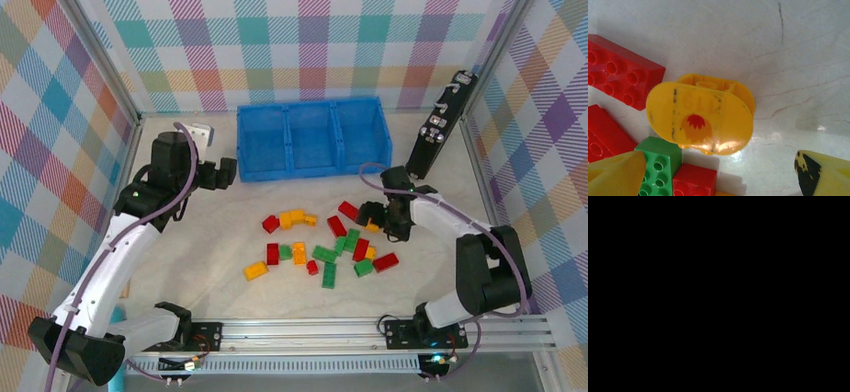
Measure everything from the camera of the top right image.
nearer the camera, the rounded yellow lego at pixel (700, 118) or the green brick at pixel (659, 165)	rounded yellow lego
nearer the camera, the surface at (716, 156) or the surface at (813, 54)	surface at (813, 54)
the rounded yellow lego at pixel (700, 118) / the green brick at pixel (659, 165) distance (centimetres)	6.6
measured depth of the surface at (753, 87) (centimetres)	10.8
